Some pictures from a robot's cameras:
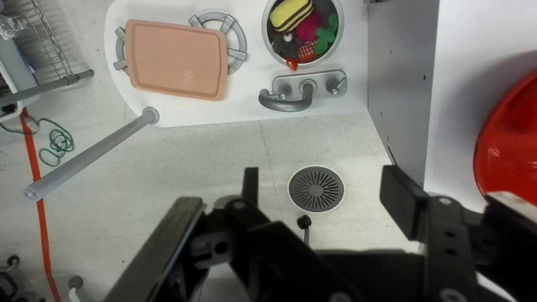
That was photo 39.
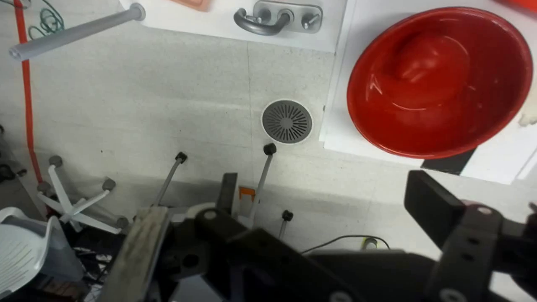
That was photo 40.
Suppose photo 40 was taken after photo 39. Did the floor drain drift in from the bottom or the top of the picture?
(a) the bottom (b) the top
(a) the bottom
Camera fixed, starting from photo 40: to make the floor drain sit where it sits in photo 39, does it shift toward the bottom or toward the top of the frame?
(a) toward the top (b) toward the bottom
(b) toward the bottom
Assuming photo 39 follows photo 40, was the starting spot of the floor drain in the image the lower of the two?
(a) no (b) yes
(a) no
